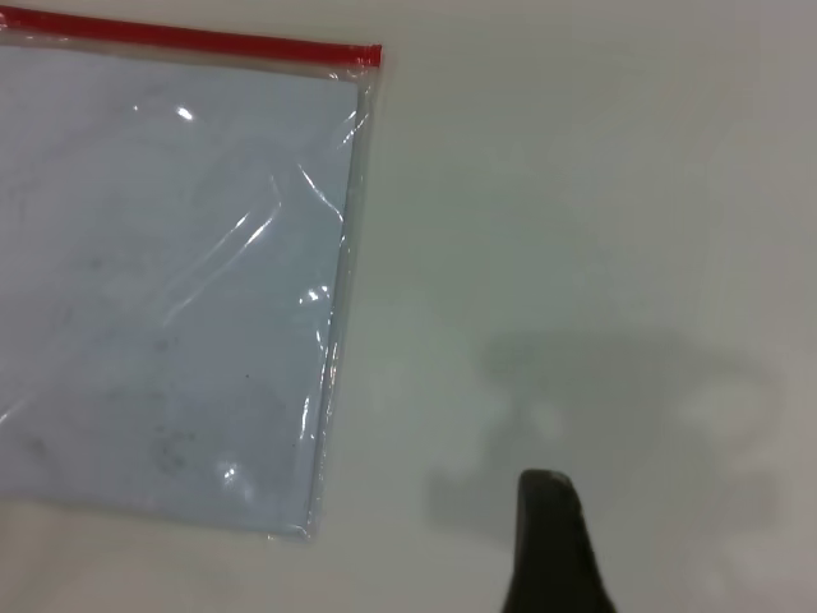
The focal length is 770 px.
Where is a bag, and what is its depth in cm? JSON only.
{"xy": [167, 282], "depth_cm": 37.7}
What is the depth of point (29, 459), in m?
0.372
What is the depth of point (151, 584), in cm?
36.5
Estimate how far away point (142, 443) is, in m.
0.371
